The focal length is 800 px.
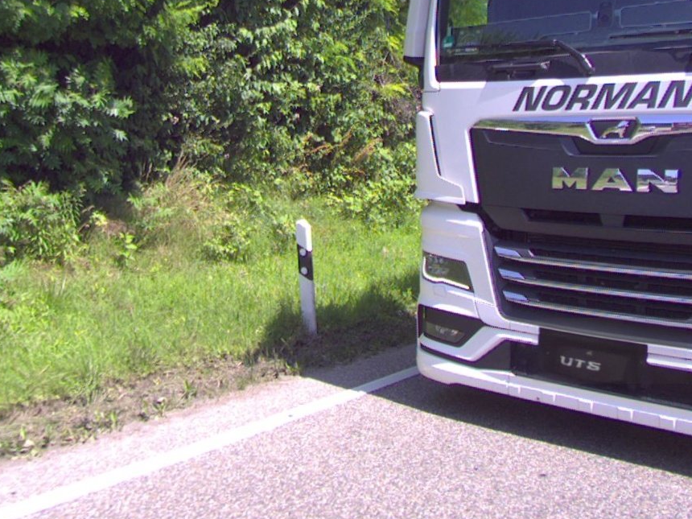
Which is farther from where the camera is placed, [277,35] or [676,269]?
[277,35]

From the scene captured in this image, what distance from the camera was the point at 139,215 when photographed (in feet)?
29.4

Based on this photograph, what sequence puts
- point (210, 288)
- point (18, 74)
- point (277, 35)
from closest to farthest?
point (18, 74) < point (210, 288) < point (277, 35)

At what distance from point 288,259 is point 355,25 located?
4916 mm

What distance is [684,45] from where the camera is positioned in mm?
4460

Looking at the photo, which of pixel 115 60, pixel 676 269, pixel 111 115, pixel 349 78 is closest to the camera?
pixel 676 269

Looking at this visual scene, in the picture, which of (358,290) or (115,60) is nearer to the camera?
(358,290)

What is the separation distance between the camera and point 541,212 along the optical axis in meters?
4.90

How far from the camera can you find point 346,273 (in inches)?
390

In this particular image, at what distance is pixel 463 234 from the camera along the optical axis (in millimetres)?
5236

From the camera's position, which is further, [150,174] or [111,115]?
[150,174]

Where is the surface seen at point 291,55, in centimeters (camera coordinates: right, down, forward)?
(-82, -299, 1209)

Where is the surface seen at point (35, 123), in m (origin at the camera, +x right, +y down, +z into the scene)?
(-3.19, -1.32, 7.78)

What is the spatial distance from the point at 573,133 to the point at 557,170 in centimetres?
22

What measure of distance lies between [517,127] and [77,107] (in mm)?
4857

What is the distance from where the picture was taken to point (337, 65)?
12436 mm

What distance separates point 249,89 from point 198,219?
1.88 meters

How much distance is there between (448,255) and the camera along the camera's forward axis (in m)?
5.47

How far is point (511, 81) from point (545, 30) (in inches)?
13.8

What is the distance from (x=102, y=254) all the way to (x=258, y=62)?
138 inches

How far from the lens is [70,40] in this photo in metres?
8.57

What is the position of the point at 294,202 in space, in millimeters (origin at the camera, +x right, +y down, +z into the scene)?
(-750, -778, 11537)

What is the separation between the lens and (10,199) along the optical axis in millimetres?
7092
